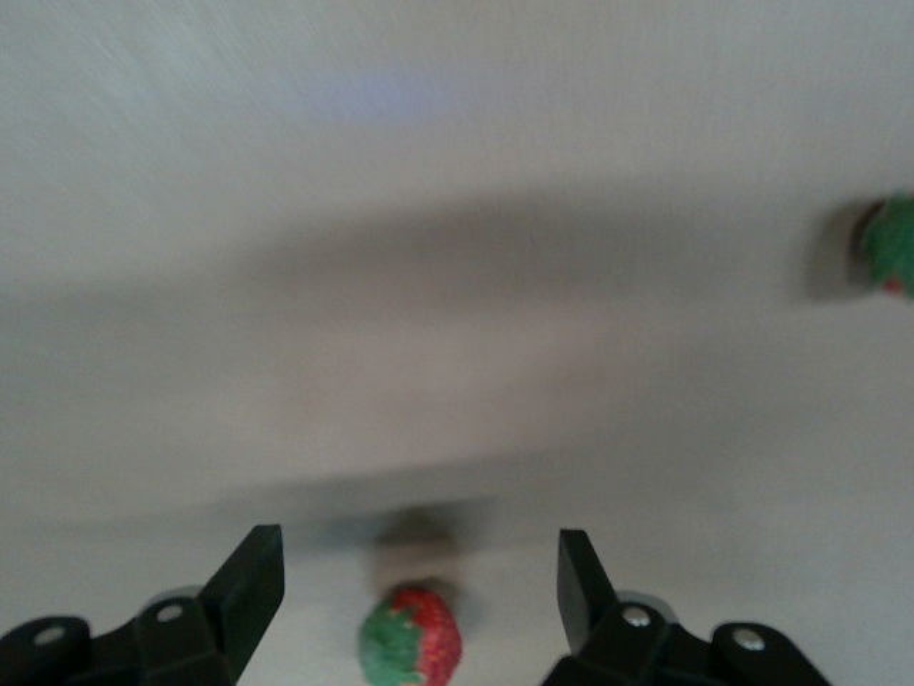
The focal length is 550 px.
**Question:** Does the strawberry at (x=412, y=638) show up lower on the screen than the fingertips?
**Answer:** Yes.

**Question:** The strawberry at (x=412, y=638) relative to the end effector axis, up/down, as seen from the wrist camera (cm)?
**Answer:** A correction of 2.9 cm down.

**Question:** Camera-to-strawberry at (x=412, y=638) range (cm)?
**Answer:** About 16.7 cm from the camera.

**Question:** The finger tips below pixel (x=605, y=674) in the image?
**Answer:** No.

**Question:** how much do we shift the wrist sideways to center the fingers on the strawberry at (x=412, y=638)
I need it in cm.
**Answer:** That's 0.4 cm left.

